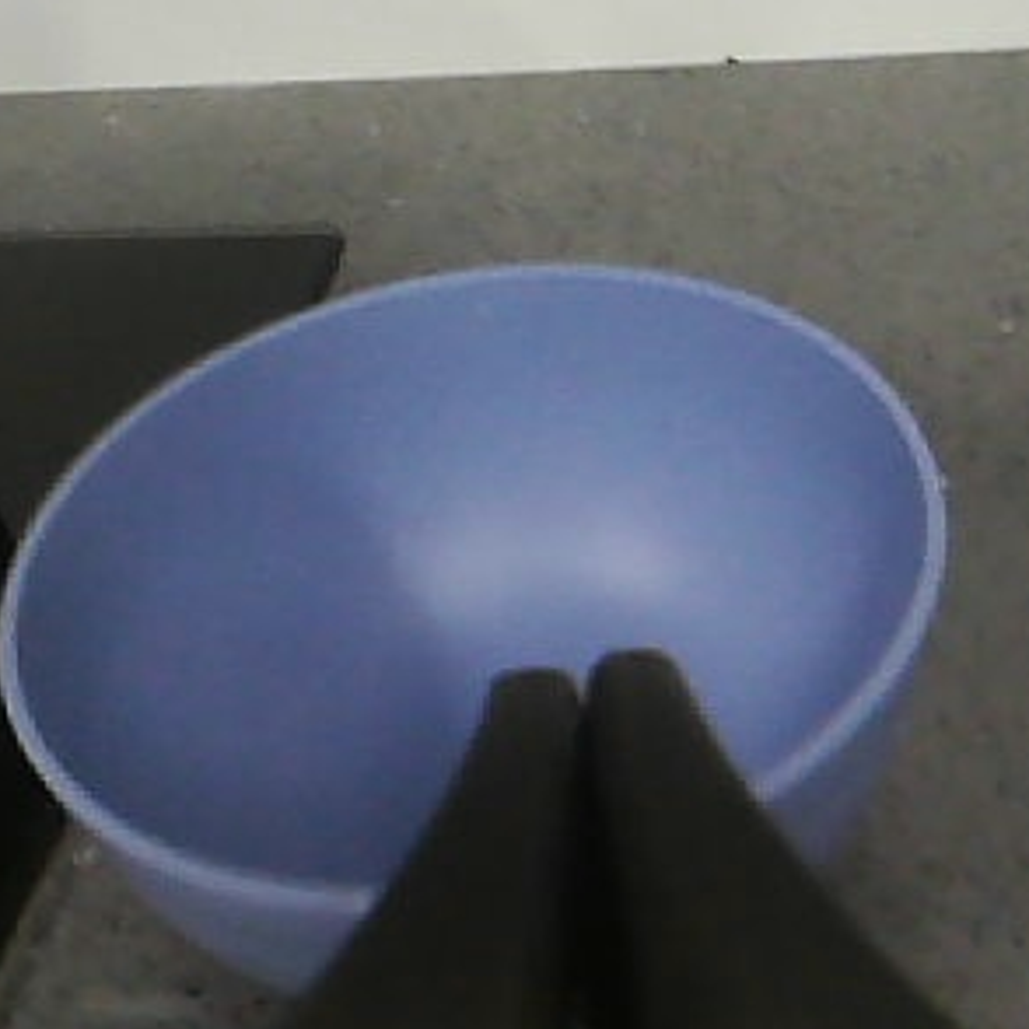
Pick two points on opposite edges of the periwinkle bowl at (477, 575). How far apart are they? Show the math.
Actual size ≈ 14.2 cm
Opposite edges: (12, 716), (944, 491)
Apparent size = √((944 - 12)² + (716 - 491)²) = 959 px
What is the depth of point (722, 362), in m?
0.32
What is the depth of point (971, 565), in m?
0.35
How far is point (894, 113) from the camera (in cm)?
50.7
